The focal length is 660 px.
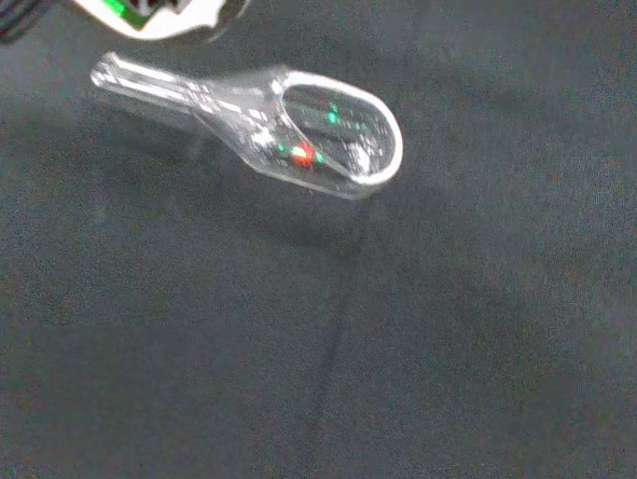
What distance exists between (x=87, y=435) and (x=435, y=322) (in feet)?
0.376

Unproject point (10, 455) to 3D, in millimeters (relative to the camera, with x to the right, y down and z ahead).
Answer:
(-87, 61, 188)

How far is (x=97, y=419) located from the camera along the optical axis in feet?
0.641

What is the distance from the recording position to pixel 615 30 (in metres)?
0.285

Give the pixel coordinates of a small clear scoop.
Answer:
[284, 126]

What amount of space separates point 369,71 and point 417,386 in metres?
0.122

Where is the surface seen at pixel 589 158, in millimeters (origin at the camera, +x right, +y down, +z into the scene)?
(105, -32, 257)

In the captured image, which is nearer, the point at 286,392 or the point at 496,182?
the point at 286,392

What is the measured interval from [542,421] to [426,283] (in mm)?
58

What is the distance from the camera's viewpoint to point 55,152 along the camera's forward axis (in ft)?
0.738

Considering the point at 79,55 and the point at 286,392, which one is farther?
the point at 79,55

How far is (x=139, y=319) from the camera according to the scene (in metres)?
0.208

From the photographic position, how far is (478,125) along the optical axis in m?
0.255

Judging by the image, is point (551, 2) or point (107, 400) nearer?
point (107, 400)

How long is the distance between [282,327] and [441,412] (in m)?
0.057

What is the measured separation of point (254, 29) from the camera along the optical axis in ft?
0.845

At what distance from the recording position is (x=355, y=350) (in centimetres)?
21.5

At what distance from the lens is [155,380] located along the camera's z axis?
0.663 feet
